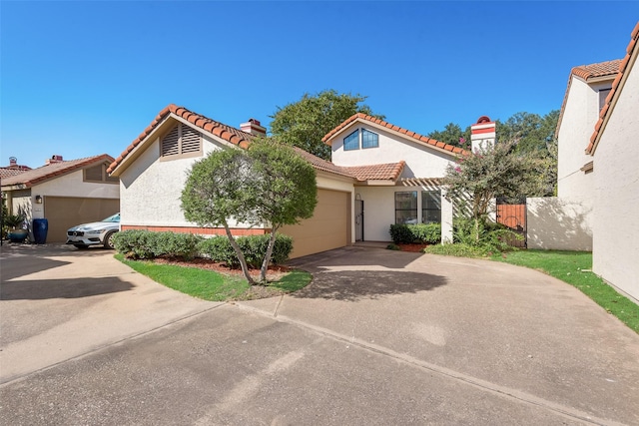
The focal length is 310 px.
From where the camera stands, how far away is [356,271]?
834 centimetres

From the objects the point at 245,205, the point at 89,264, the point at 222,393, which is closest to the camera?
the point at 222,393

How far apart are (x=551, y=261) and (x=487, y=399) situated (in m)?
8.36

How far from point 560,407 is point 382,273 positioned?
5364 mm

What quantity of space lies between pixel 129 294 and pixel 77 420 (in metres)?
4.13

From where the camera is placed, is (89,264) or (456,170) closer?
(89,264)

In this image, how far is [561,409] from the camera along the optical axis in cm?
276

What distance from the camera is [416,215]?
14.2m

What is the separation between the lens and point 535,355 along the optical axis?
3756 mm

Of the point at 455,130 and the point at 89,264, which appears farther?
the point at 455,130

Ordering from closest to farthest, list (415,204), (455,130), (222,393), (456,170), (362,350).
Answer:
(222,393), (362,350), (456,170), (415,204), (455,130)

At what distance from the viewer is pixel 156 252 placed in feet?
31.0

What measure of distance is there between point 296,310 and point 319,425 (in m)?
2.76

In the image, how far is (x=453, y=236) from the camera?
12375 mm

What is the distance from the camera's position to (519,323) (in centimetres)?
478

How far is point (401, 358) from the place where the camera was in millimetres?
3691

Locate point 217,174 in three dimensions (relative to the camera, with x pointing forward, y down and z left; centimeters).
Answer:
(598, -75, 197)

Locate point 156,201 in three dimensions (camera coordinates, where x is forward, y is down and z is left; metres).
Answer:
(10.70, -0.41, 5.63)

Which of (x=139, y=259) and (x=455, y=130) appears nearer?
(x=139, y=259)

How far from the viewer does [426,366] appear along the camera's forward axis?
351 cm

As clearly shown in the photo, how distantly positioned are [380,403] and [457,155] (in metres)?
12.1

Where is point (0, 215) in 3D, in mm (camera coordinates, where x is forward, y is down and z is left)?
(16031, 155, 16483)

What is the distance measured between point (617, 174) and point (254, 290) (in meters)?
7.68
